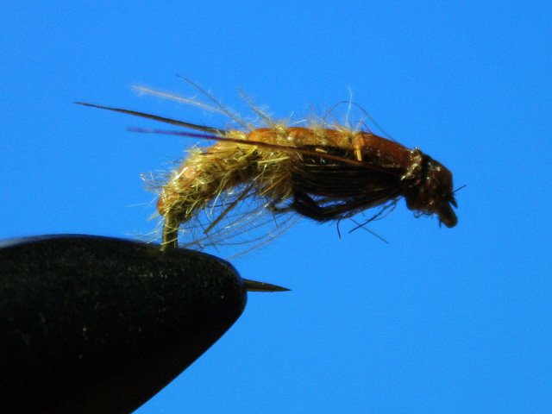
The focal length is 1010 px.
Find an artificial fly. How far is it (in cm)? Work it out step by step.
Position in the image: (291, 174)
Edge pixels: (79, 102), (452, 179)
Apparent size = √((452 − 79)² + (179 − 102)²) = 381 px
Real size ≈ 2.1 cm
Depth = focal length × real size / apparent size = 1010 × 2.1 / 381 = 5.6 cm
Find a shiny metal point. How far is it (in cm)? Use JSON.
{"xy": [261, 286], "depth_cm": 5.7}
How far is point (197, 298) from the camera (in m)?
0.05
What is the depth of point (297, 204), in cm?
5.7
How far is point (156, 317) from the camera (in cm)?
4.8
